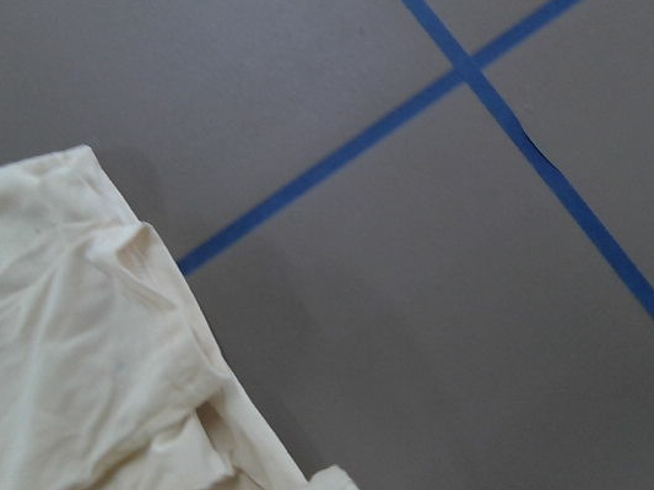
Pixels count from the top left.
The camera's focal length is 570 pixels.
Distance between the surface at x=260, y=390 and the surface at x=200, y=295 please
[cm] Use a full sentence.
The surface at x=200, y=295 lies at a distance from the surface at x=260, y=390 of about 6.0 cm.
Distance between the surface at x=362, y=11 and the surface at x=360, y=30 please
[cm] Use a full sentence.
The surface at x=360, y=30 lies at a distance from the surface at x=362, y=11 of about 1.1 cm.
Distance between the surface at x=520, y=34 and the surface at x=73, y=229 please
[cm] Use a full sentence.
The surface at x=73, y=229 lies at a distance from the surface at x=520, y=34 of about 25.9 cm.
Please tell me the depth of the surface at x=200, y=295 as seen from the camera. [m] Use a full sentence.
The surface at x=200, y=295 appears at a camera distance of 0.305 m.
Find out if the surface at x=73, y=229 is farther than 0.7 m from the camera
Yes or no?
no
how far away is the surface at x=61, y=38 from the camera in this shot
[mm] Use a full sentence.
The distance from the camera to the surface at x=61, y=38 is 335 mm.
